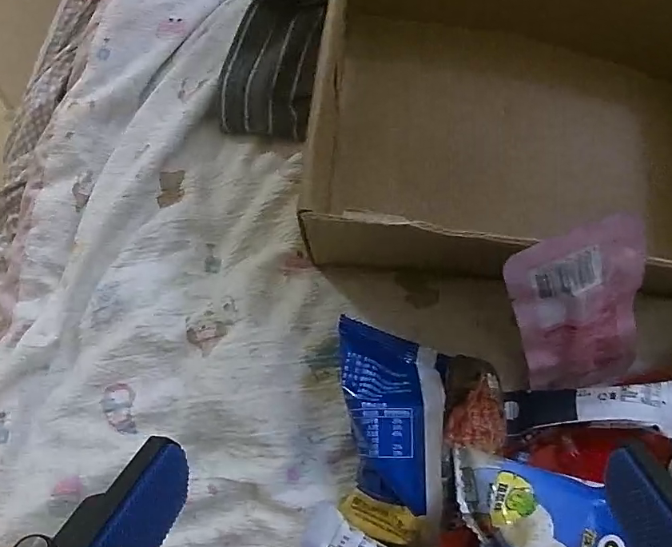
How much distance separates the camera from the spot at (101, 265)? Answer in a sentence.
The camera is separated from the spot at (101, 265) by 27.0 cm.
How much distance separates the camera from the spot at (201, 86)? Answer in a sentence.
The camera is separated from the spot at (201, 86) by 31.7 cm.
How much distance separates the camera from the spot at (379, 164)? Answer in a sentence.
The camera is separated from the spot at (379, 164) by 28.3 cm.
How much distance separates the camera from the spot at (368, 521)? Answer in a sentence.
The camera is separated from the spot at (368, 521) by 19.4 cm.
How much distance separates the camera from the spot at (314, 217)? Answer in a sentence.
The camera is separated from the spot at (314, 217) by 17.7 cm.
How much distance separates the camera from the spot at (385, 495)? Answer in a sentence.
The camera is separated from the spot at (385, 495) by 18.7 cm.
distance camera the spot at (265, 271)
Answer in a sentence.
The image puts the spot at (265, 271) at a depth of 25.9 cm.
